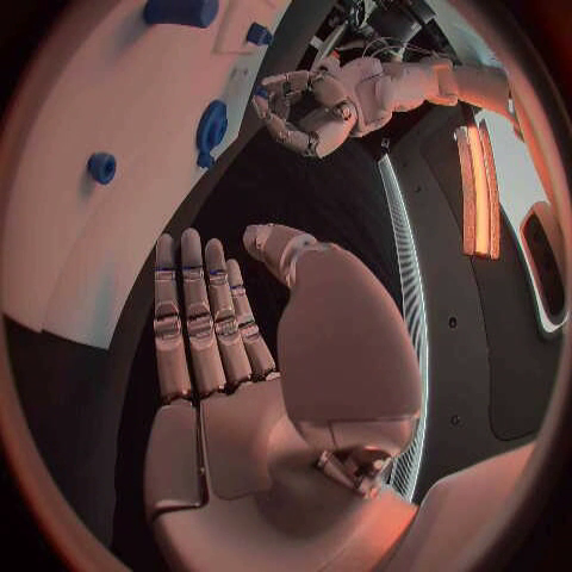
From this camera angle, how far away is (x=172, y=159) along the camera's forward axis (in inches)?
4.98

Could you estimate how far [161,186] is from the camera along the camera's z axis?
0.13 meters

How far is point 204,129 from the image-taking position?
146 mm

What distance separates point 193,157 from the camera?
0.558 feet

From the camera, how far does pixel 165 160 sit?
116 mm

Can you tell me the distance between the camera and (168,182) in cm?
14.2

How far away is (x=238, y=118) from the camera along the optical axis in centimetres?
24.6

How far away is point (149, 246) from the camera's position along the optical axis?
0.15 meters

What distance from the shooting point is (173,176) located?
5.74 inches
